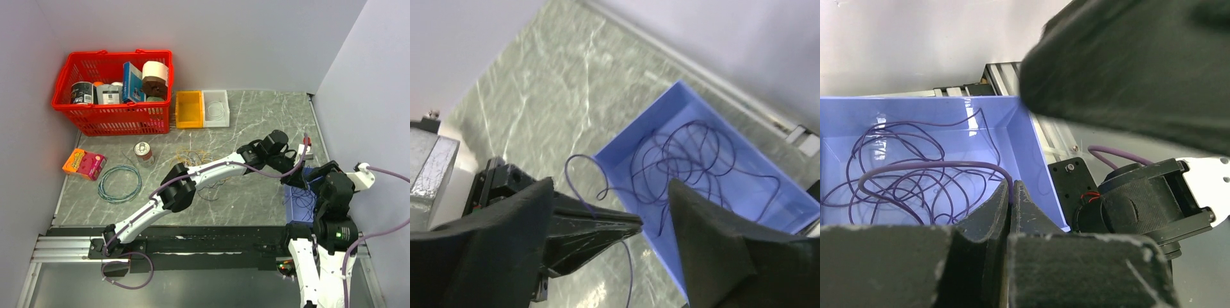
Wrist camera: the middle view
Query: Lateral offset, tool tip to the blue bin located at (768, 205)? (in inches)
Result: Right by 7.8 inches
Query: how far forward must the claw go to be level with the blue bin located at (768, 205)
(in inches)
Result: 2.9 inches
